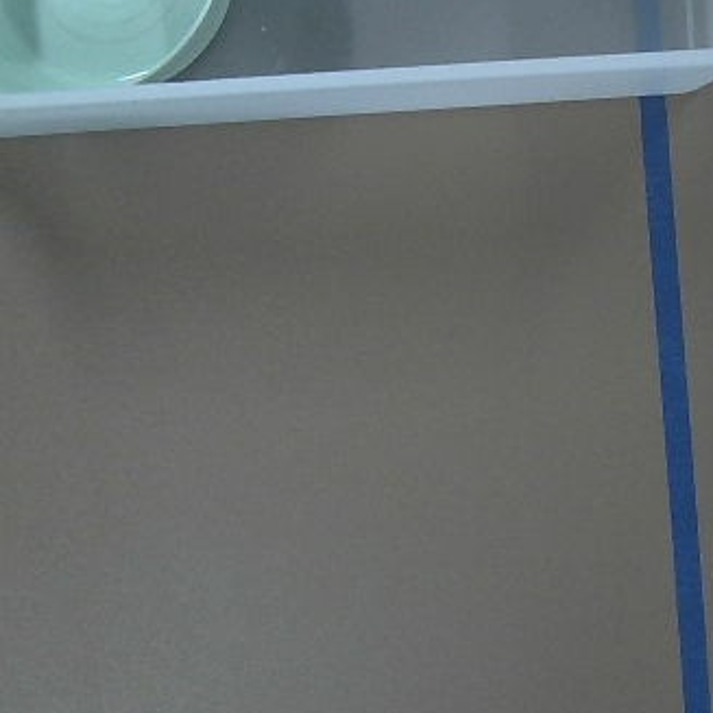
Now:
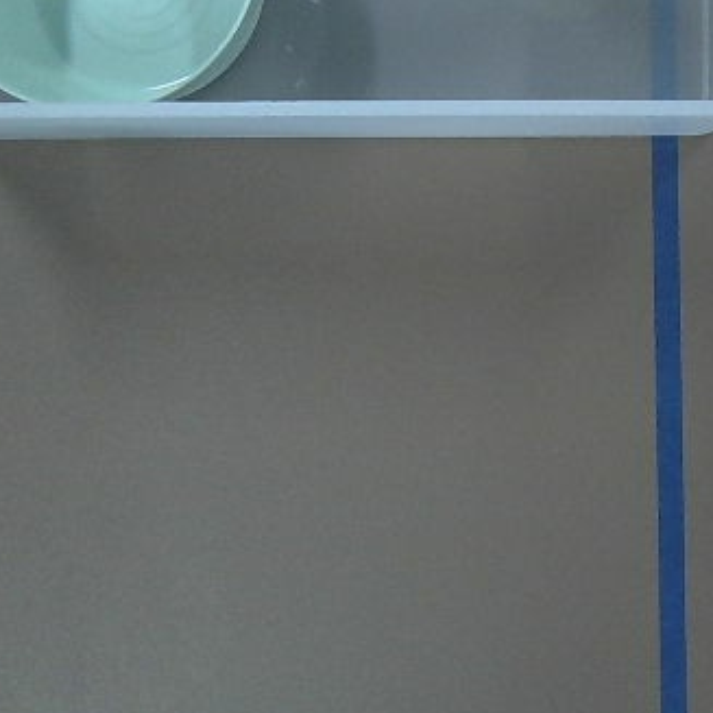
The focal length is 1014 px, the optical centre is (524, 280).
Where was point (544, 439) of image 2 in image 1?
[547, 410]
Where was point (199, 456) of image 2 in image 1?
[199, 449]
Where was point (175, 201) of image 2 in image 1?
[158, 192]
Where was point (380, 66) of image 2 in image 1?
[358, 38]
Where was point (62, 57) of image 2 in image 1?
[32, 52]
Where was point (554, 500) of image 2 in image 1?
[562, 471]
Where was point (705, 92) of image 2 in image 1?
[690, 44]
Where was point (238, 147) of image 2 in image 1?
[218, 132]
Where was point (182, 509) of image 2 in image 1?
[185, 503]
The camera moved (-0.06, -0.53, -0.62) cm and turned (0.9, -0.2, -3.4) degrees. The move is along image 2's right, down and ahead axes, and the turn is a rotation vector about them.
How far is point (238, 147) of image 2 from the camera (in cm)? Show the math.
In image 1: (218, 132)
Lens distortion: small
With the camera's turn undone = (218, 132) rotated by (-0.9, 0.2, 3.4) degrees = (231, 131)
Shift in y = 131 - 147 = -16 px
Pixels from centre = 131 - 280 = -149 px
Depth = (focal length × move down - pixels from centre × move ahead) / shift = (1014 × (-0.53) - (-149) × (-0.62)) / (-16) = (-537.42 - 92.38) / (-16) = -629.8 / (-16) = 39.4 cm
